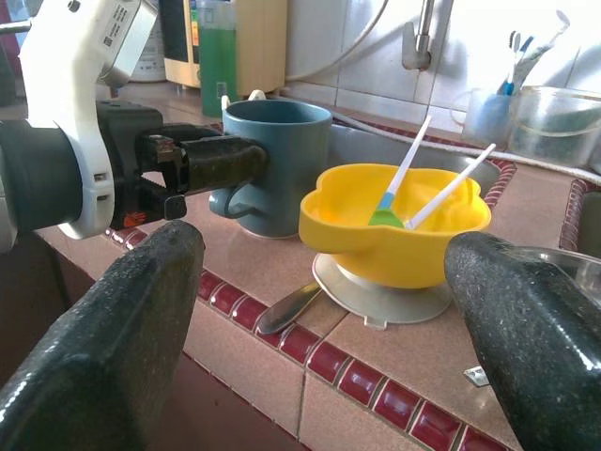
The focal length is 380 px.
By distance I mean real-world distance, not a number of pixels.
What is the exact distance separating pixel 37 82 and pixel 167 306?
0.142 m

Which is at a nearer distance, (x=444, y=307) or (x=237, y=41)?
(x=444, y=307)

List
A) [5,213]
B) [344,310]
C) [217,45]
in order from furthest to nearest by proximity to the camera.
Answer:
1. [217,45]
2. [344,310]
3. [5,213]

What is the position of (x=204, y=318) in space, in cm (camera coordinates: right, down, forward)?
(-6.2, 6.3, 24.4)

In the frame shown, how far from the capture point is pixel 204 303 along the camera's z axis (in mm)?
240

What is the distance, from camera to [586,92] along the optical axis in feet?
1.747

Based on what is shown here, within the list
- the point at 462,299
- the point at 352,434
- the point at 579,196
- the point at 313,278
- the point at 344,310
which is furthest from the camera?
the point at 579,196

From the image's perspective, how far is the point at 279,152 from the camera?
247 millimetres

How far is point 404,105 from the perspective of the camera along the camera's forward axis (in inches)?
27.11

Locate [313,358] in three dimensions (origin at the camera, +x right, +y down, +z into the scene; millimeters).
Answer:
(7, 73, 201)

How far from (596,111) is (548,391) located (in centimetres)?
52.8

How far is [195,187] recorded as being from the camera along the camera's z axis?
0.660 feet

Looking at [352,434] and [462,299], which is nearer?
[462,299]

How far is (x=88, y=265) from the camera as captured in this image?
338 mm

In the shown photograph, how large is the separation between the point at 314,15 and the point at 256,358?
2.287 feet

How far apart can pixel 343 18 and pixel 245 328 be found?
656 millimetres

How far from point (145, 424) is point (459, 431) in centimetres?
15.3

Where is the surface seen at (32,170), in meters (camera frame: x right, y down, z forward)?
(-0.103, -0.019, 0.144)

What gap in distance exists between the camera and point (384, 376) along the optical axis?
19.0cm

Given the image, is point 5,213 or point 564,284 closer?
point 564,284

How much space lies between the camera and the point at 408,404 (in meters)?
0.177

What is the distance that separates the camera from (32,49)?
0.516 ft

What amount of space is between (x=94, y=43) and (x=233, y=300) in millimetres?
152
